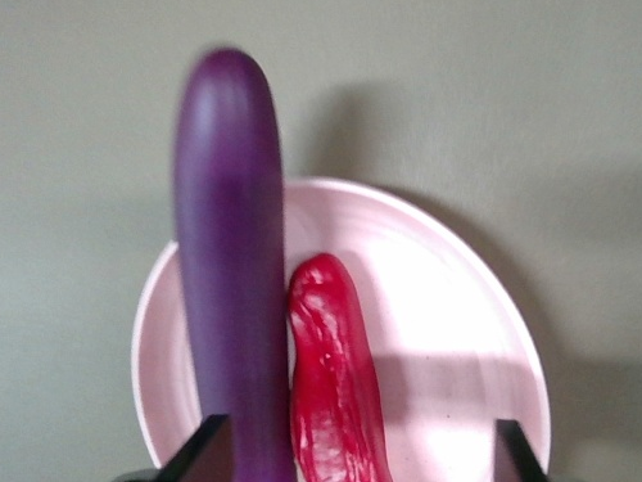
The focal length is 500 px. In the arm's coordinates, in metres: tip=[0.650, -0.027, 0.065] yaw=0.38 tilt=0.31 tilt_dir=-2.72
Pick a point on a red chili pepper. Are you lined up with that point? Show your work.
Red chili pepper: at (337, 426)
Where the gripper would land: (412, 390)
Error right in the picture ≈ -0.024 m
Error up in the picture ≈ -0.007 m
Picture right, in the arm's axes = (cos(yaw), sin(yaw)) = (cos(0.38), sin(0.38)) = (0.929, 0.371)
Picture up, in the arm's axes = (-sin(yaw), cos(yaw)) = (-0.371, 0.929)
Move = error right × picture right + error up × picture up = -0.024 × (0.929, 0.371) + (-0.007) × (-0.371, 0.929) = (-0.020, -0.015) m
Goal = tip + move = (0.650, -0.027) + (-0.020, -0.015) = (0.630, -0.042) m
Distance to move = √((-0.020)² + (-0.015)²) = 0.025 m
Lined up (within 0.02 m)? 0.025 ≥ 0.02, so no
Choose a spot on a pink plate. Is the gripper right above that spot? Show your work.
Pink plate: at (451, 345)
Where the gripper would land: (412, 390)
Error right in the picture ≈ 0.018 m
Error up in the picture ≈ 0.023 m
Picture right, in the arm's axes = (cos(yaw), sin(yaw)) = (cos(0.38), sin(0.38)) = (0.929, 0.371)
Picture up, in the arm's axes = (-sin(yaw), cos(yaw)) = (-0.371, 0.929)
Move = error right × picture right + error up × picture up = 0.018 × (0.929, 0.371) + 0.023 × (-0.371, 0.929) = (0.008, 0.028) m
Goal = tip + move = (0.650, -0.027) + (0.008, 0.028) = (0.658, 0.001) m
Distance to move = √(0.008² + 0.028²) = 0.029 m
Lined up (within 0.02 m)? 0.029 ≥ 0.02, so no
